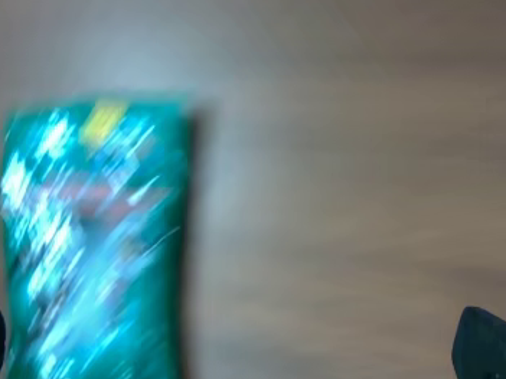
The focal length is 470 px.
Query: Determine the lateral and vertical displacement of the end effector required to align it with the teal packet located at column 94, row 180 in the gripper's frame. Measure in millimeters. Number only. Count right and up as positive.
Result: (-85, -62)
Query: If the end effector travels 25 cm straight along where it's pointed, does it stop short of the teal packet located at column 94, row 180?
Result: nope
